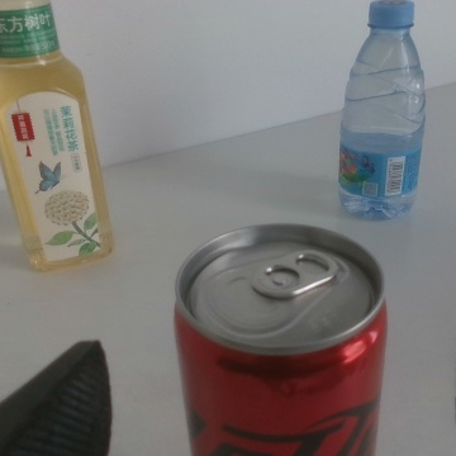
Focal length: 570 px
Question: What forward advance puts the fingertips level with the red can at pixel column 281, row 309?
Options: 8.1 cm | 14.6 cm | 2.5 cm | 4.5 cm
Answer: 4.5 cm

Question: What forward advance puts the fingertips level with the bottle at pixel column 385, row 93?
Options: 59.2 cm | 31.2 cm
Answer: 31.2 cm

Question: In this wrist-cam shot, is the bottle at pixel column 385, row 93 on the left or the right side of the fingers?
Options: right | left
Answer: right

